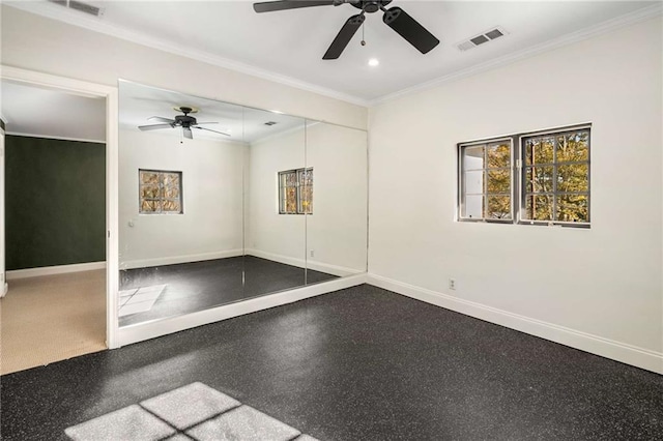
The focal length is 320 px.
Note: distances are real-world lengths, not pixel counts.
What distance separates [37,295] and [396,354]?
4.98 meters

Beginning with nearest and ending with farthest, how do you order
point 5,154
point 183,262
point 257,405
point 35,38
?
point 257,405 < point 35,38 < point 183,262 < point 5,154

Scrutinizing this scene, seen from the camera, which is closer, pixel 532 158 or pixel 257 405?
pixel 257 405

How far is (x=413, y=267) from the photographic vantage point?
4297 millimetres

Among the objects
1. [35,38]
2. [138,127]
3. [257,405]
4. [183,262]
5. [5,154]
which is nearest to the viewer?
[257,405]

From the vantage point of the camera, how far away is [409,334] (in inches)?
124

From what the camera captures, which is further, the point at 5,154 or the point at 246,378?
the point at 5,154

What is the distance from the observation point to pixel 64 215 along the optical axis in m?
6.03

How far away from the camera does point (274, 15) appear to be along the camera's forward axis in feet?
8.34

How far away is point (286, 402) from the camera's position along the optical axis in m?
2.06

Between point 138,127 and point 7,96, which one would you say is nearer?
point 138,127

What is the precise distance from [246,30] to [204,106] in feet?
3.11

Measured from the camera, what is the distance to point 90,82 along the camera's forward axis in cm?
266

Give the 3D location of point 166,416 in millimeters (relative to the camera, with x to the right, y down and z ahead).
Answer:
(-990, 1176, 1903)

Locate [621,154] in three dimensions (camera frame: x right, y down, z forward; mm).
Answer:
(2382, -541, 2613)

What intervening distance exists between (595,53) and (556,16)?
54 cm

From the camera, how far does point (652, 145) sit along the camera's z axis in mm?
2467

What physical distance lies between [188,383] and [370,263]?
10.5 ft

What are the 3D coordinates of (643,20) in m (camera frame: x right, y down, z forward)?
(2.44, -1.57, 2.48)

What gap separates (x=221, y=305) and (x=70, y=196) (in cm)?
475

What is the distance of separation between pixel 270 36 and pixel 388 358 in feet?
9.93

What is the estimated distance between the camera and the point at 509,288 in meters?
3.34

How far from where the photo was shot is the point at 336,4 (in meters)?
2.04
